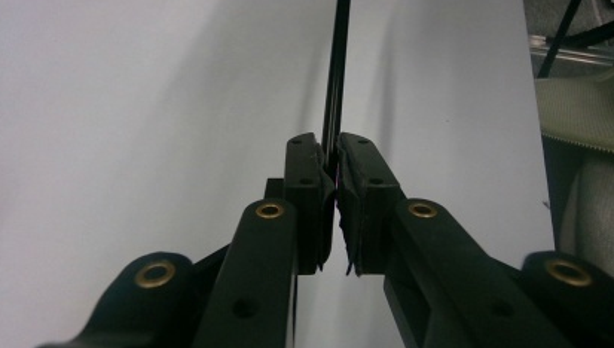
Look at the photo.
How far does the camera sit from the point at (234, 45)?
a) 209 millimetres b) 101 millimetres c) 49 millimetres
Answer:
a) 209 millimetres
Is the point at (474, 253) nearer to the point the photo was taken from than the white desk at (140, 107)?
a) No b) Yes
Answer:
b) Yes
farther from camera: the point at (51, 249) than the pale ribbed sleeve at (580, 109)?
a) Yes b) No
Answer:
b) No
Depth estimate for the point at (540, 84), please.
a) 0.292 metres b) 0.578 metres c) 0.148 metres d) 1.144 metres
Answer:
a) 0.292 metres
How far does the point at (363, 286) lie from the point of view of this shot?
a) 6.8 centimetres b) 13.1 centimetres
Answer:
b) 13.1 centimetres
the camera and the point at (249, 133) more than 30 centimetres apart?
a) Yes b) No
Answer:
b) No
